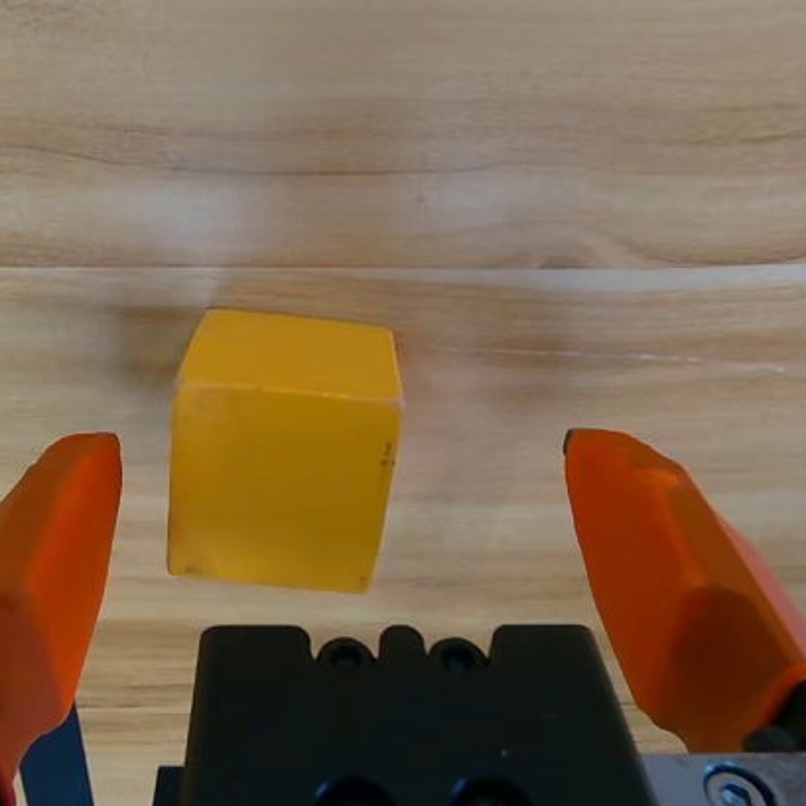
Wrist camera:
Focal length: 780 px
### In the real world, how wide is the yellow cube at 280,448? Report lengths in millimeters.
The estimated width of the yellow cube at 280,448 is 38 mm.

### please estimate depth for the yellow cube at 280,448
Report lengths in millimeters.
From the lens, the yellow cube at 280,448 is about 131 mm away.

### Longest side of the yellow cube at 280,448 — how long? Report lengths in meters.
Tip to tip, the yellow cube at 280,448 measures about 0.053 m.

